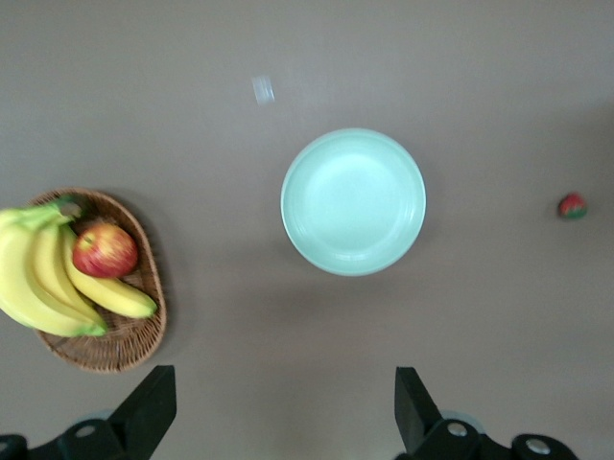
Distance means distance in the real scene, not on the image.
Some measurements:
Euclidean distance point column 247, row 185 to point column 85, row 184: 23.4cm.
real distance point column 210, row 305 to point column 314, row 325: 16.1cm.
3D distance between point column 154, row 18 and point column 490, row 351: 67.8cm.
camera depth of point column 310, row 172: 51.4cm.
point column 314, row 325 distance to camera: 56.9cm.
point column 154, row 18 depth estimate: 48.8cm.
